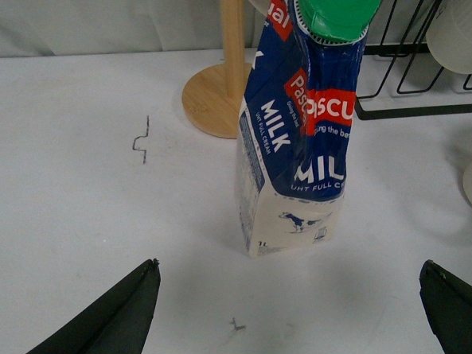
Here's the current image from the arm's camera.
### If the cup and the green cap at (337, 20) were packed in a box in reverse order from how the photo shows them, which side would the cup be on, right or left?
(A) left (B) right
A

### To crop the green cap at (337, 20) out of this picture while leaving the cup in, which edge, left or right, should the crop come from?
(A) left (B) right
A

### A helper must lay a rope straight from the camera to one object. Which requires the shortest rope, the cup or the green cap at (337, 20)?
(A) the cup (B) the green cap
B

### If a background remover erased everything farther away than the nearer of the green cap at (337, 20) and the cup, would the green cap at (337, 20) be erased?
(A) yes (B) no
B

